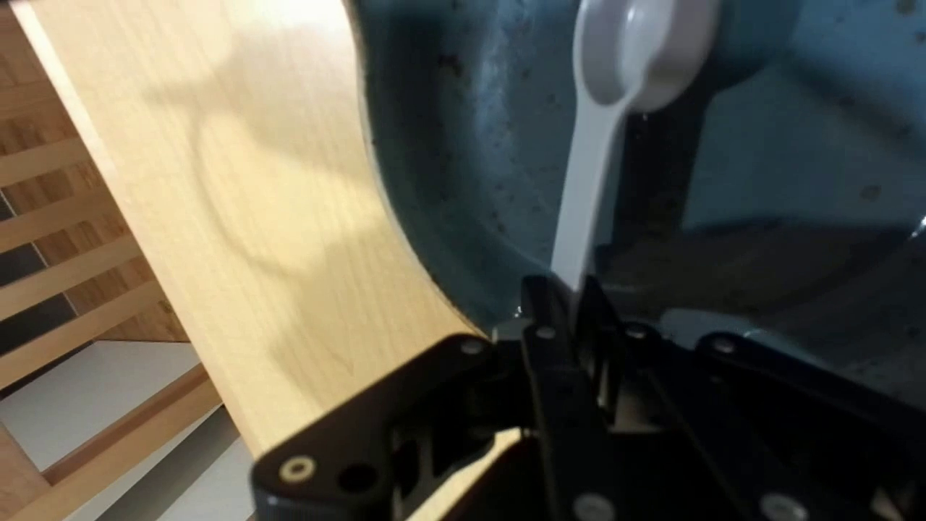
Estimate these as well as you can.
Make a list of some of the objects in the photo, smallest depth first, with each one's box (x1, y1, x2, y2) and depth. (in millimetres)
1. blue ceramic bowl: [351, 0, 926, 405], 157 mm
2. wooden chair: [0, 6, 220, 521], 408 mm

